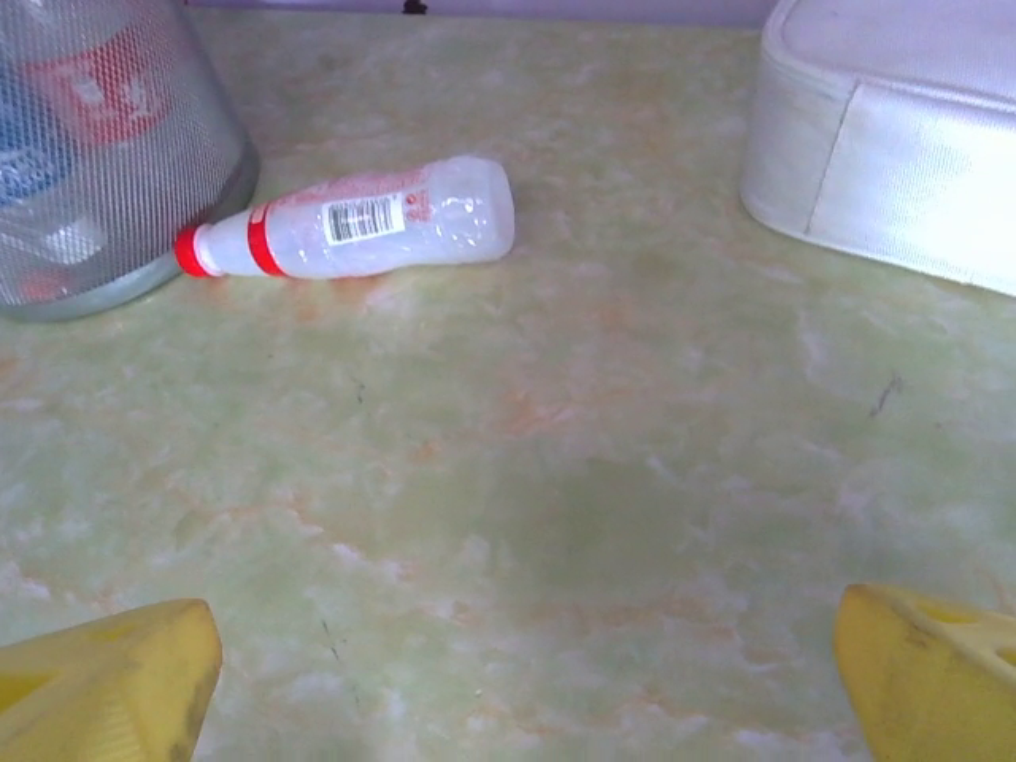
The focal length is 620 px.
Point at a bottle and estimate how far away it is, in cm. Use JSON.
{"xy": [442, 213], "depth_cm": 31.5}
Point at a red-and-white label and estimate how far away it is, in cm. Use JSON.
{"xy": [103, 91], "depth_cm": 32.1}
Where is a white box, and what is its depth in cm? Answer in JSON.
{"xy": [880, 154], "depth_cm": 27.1}
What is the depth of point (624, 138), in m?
0.403
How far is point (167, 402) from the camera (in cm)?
33.8
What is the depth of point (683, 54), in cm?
44.7
